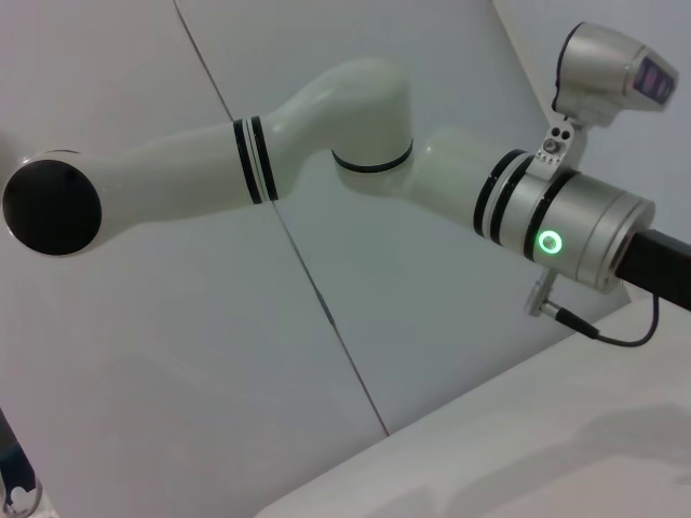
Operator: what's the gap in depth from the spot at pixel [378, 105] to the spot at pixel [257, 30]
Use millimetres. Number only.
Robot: 419
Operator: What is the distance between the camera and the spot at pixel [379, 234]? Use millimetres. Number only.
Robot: 887
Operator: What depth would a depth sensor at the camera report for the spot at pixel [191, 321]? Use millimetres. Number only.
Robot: 839
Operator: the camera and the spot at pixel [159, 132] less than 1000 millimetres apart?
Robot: yes
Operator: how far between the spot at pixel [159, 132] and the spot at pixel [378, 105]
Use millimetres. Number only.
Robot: 478
